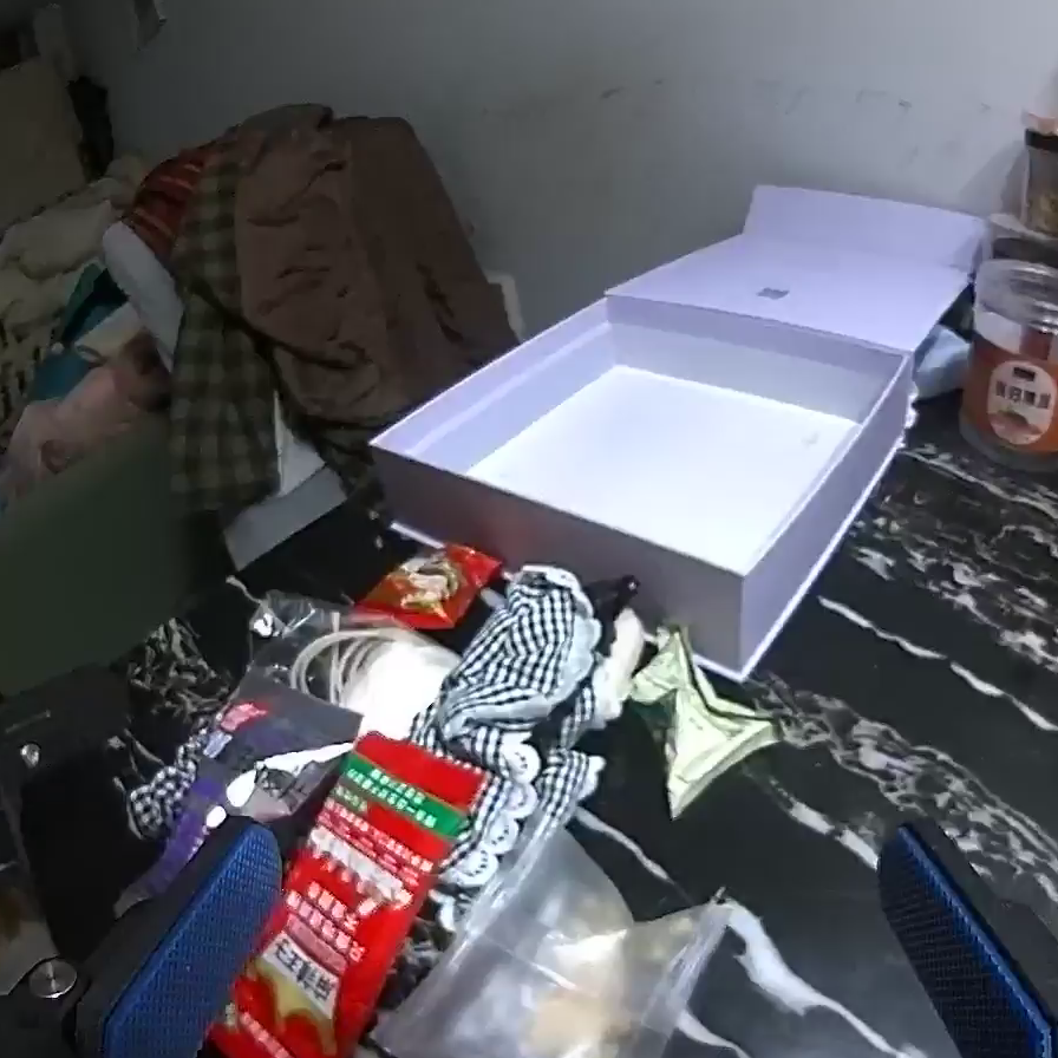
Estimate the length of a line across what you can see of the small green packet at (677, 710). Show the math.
Real size ≈ 5.1 cm
Edge pixels: (643, 665), (726, 773)
Size in pixels = √((726 − 643)² + (773 − 665)²) = 136 px
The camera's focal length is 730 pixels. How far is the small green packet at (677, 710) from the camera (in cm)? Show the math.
Depth = focal length × real size ÷ size in pixels = 730 × 5.1 ÷ 136 = 27.4 cm
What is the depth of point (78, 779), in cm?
30.0
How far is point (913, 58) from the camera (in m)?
0.433
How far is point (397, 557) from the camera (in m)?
0.392
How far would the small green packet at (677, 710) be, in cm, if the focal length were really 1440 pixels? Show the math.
Depth = focal length × real size ÷ size in pixels = 1440 × 5.1 ÷ 136 = 54.0 cm
